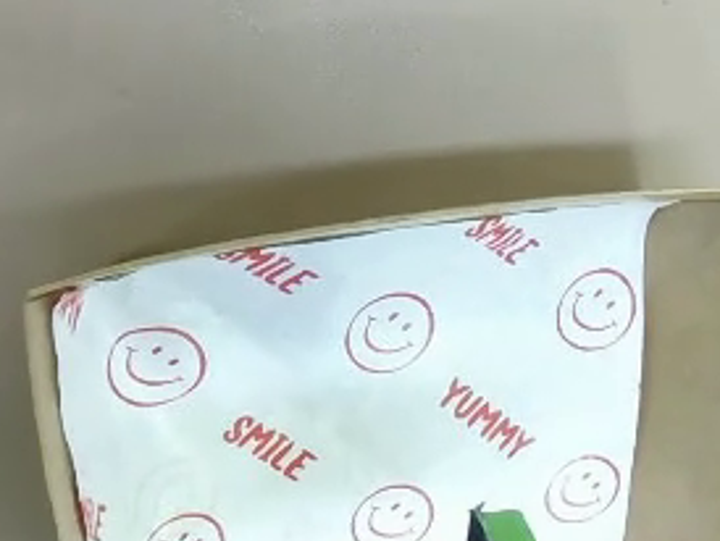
Need depth of point (130, 98) from the camera. -> Roughly 0.162m.
Could you check if point (484, 450) is closer to the camera than 0.5m? -> Yes.
Report the point-to-point distance between point (229, 424) and point (130, 93). -> Roughly 0.068m.
So how far is point (458, 132) from point (484, 450)? -> Roughly 0.068m.
Camera-to-point (458, 132) range? -> Roughly 0.180m.
Camera distance of point (130, 93)? -> Roughly 0.161m.
Give the depth of point (390, 179) relative to the camera. -> Roughly 0.180m.
